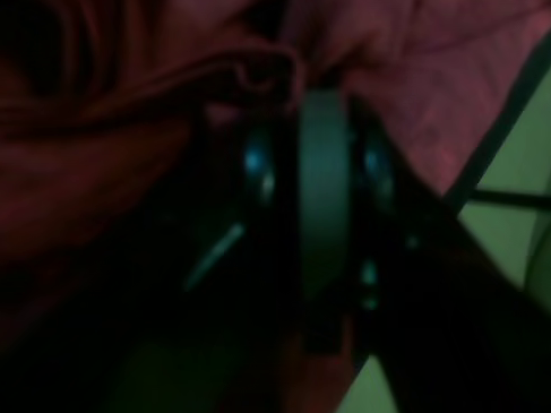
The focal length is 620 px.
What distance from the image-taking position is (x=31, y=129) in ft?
0.442

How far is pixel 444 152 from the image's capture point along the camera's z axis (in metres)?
0.208

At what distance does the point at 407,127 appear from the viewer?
199 mm

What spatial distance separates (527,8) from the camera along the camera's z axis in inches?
8.96

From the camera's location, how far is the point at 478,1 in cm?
21.7

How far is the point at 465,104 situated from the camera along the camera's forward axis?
21.3 centimetres

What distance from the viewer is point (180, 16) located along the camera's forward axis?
0.520ft

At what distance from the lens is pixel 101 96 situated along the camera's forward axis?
141mm

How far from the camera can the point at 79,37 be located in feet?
0.450
